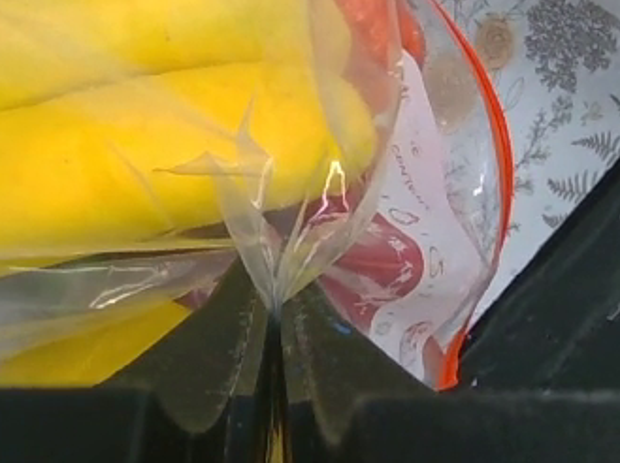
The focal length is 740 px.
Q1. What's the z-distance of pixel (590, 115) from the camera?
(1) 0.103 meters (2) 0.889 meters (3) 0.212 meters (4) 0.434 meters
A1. (4)

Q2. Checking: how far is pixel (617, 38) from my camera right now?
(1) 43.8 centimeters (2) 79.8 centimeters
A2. (1)

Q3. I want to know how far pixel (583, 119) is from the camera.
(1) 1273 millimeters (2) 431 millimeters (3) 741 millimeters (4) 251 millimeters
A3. (2)

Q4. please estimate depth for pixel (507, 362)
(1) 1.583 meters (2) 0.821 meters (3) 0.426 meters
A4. (3)

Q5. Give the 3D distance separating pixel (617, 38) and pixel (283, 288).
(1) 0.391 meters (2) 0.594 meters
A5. (1)

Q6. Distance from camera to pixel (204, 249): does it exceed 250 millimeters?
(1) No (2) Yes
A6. (1)

